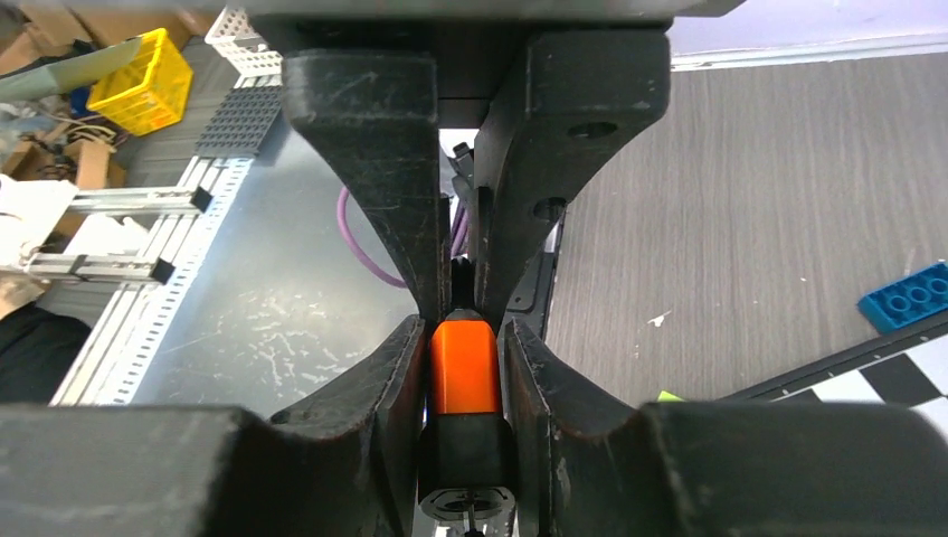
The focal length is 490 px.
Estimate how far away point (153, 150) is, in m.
2.174
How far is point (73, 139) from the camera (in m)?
2.015
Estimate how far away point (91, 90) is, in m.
2.149
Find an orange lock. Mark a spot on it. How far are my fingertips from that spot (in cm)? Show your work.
Where the fingertips would meet: pixel (466, 324), depth ≈ 14.9 cm
Orange lock: pixel (465, 369), depth ≈ 11.7 cm
Ahead = object depth - fingertip depth = 11.7 - 14.9 = -3.2 cm
Right of the fingertips ≈ 0.0 cm
Down from the fingertips ≈ 0.7 cm
Total distance = √(ahead² + right² + down²) = √((-3.2)² + 0.0² + 0.7²) = 3.3 cm
